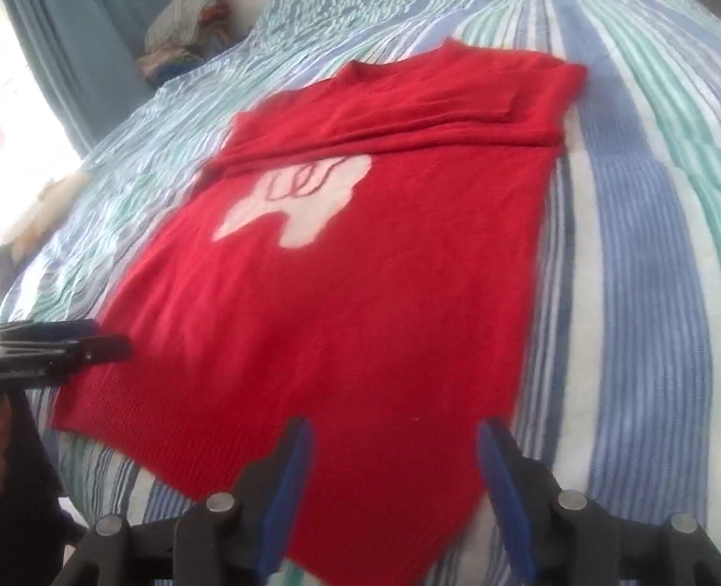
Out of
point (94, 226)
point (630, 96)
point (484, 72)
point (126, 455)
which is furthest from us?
point (94, 226)

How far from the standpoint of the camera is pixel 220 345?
210 mm

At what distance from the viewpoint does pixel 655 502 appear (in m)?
0.096

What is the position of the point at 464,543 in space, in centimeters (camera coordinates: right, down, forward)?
(3.6, 8.9, 11.6)

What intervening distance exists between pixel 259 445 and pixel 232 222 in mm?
188

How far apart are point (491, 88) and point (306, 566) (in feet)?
1.185

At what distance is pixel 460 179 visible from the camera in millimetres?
234

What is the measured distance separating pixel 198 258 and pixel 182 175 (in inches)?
9.06

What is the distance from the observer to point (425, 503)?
0.129 meters

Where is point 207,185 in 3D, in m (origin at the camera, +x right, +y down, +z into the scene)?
(-0.159, -0.113, 0.379)

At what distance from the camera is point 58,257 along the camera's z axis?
48.5cm

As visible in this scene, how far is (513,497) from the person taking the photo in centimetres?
7.4

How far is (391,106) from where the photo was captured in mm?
326

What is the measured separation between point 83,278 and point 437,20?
681mm

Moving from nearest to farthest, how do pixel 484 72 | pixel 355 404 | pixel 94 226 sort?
pixel 355 404 → pixel 484 72 → pixel 94 226

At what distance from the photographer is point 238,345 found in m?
0.206

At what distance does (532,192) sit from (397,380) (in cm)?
13.1

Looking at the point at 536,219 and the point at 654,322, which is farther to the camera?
the point at 536,219

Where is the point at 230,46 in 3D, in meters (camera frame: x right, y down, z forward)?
(-0.829, -1.532, 2.006)

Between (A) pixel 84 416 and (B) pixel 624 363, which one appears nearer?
(B) pixel 624 363

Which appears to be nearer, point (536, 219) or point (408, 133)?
point (536, 219)

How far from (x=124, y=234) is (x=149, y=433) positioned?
0.297 meters

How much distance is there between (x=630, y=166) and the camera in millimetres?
199
